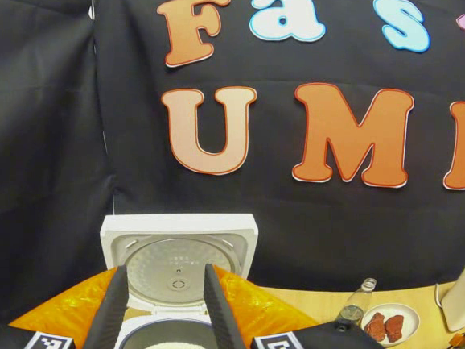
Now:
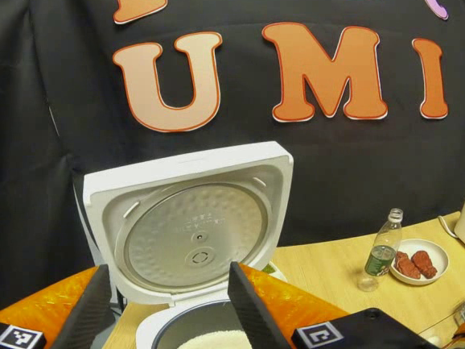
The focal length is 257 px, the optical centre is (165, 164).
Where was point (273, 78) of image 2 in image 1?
[298, 138]
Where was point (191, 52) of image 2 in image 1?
[227, 105]
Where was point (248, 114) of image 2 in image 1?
[271, 168]
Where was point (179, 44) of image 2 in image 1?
[218, 95]
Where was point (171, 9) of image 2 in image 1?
[216, 58]
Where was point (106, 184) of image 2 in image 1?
[116, 225]
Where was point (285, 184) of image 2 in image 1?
[250, 250]
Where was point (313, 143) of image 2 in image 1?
[326, 204]
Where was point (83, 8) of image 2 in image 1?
[140, 42]
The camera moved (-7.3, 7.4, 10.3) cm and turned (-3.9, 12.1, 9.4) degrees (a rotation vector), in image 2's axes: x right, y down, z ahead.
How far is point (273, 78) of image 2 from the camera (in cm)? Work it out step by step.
In image 1: (298, 138)
Lens distortion: too large to triangulate
Depth by eye ≈ 59.1 cm
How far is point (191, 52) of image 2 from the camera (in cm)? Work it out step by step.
In image 1: (227, 105)
Lens distortion: too large to triangulate
Depth by eye ≈ 64.5 cm
